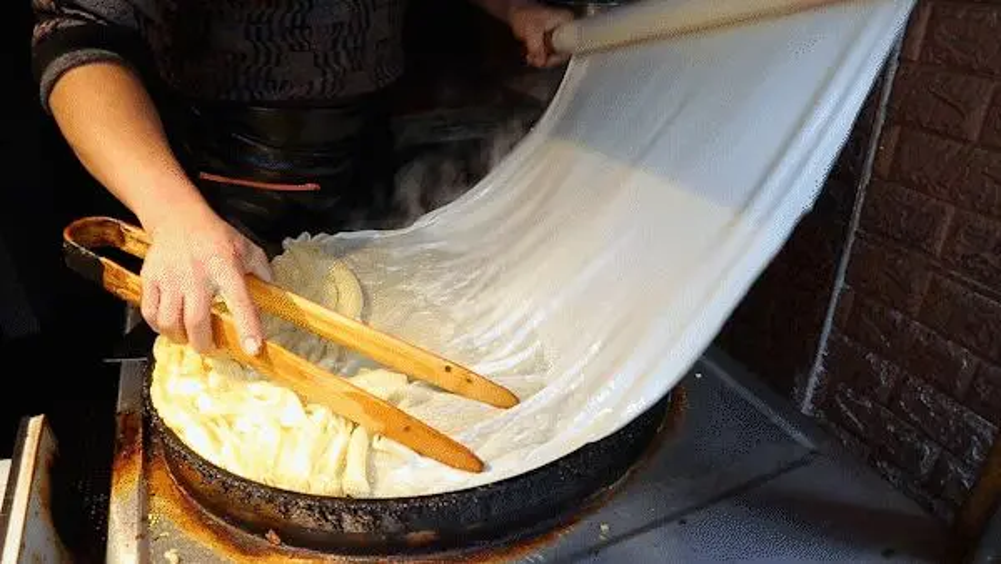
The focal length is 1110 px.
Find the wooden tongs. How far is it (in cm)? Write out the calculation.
Position in the image: (294, 364)
Edge pixels: (64, 234), (481, 461)
Size in pixels = sqrt((481 - 64)^2 + (461 - 234)^2) = 475 px
Physical size: about 39.1 cm
Distance from the camera = focal length * physical size / size in pixels = 1110 * 39.1 / 475 = 91.4 cm
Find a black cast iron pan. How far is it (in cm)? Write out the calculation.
Position in the image: (414, 514)
Edge pixels: (189, 494), (624, 474)
Size in pixels = sqrt((624 - 189)^2 + (494 - 474)^2) = 435 px
Physical size: about 35.0 cm
Distance from the camera = focal length * physical size / size in pixels = 1110 * 35.0 / 435 = 89.3 cm
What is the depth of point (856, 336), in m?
1.18
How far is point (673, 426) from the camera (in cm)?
104.6
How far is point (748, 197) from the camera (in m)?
0.92
